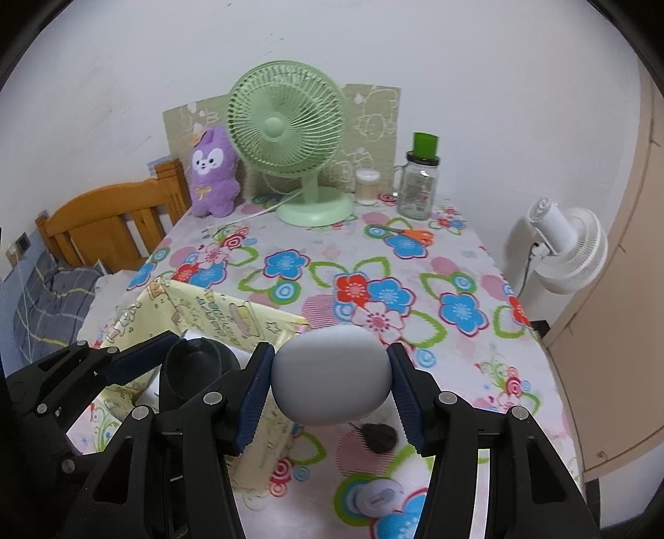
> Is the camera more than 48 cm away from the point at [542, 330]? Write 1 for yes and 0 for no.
1
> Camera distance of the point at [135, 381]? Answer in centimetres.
21.6 cm
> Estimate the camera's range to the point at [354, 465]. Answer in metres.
0.200 m
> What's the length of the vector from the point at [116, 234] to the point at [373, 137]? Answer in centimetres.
87.6 cm
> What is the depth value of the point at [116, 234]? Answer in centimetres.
64.9 cm
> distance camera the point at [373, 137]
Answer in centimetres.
53.4 cm
